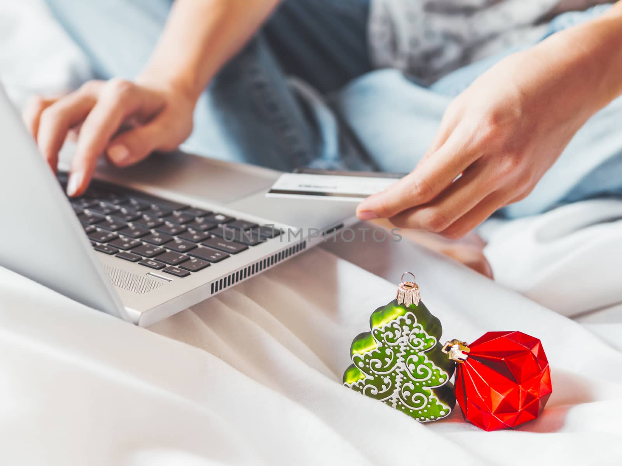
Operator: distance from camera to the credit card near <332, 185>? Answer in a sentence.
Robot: Looking through the camera, the credit card near <332, 185> is about 518 mm away.
